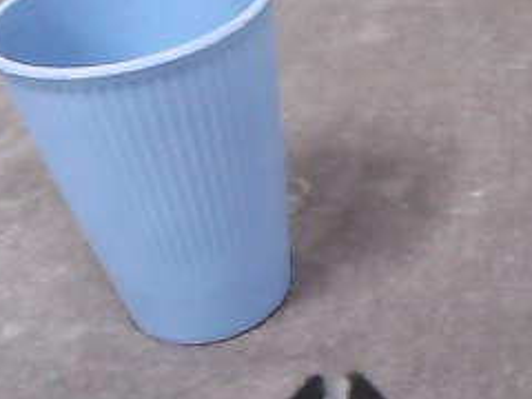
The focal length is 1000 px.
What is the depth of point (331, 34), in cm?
48.6
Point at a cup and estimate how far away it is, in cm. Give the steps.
Location: (125, 111)
Opposite edges: (40, 154), (281, 136)
Span in the image = √((281 − 40)² + (154 − 136)²) = 242 px
Actual span ≈ 6.6 cm
Depth = focal length × actual span / span in the image = 1000 × 6.6 / 242 = 27.3 cm
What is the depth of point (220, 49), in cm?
24.8
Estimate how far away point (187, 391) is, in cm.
30.3
